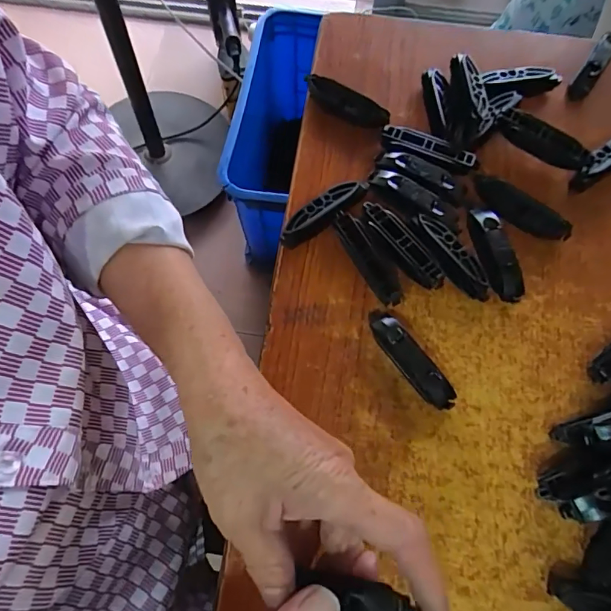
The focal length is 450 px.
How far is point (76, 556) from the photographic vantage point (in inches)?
10.71

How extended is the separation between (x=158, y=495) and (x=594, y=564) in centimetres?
29.6

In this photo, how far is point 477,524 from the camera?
0.956 ft

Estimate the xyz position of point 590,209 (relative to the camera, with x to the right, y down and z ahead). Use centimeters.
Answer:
(22.8, -7.6, 36.0)

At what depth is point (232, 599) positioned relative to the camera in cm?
27.4

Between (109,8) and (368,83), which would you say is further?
(109,8)

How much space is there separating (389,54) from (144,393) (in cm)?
36.3

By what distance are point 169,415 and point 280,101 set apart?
2.682ft

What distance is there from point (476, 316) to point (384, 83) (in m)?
0.23

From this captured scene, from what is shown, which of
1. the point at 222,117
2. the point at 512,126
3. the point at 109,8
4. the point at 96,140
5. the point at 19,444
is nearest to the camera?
the point at 19,444

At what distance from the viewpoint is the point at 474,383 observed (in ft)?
1.05

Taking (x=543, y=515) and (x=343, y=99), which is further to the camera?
(x=343, y=99)

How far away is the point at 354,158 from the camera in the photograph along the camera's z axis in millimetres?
378

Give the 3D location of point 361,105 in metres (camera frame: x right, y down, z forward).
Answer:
(0.046, -0.165, 0.371)

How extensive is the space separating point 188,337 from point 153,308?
0.094ft

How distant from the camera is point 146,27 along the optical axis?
118.7 cm

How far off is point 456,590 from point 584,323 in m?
0.20

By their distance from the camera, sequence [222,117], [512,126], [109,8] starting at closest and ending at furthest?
[512,126] → [109,8] → [222,117]

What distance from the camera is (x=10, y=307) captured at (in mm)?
207

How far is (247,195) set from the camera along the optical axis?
2.301 feet

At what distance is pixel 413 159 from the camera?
356 millimetres

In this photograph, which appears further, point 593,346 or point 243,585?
point 593,346

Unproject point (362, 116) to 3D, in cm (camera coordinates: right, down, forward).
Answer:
(4.7, -15.7, 37.5)
